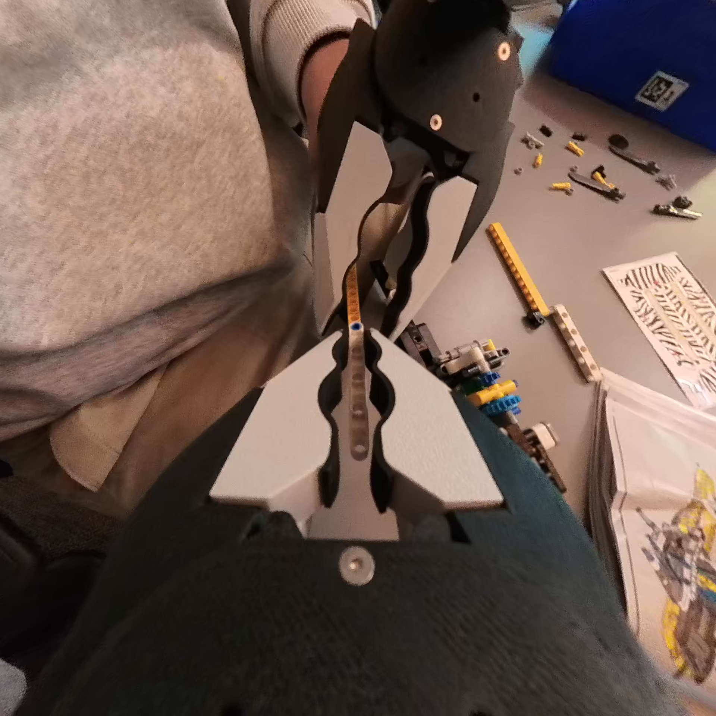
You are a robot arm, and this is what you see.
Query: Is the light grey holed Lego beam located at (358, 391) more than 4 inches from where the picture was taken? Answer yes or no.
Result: yes
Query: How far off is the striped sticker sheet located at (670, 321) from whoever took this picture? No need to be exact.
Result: 0.28 meters
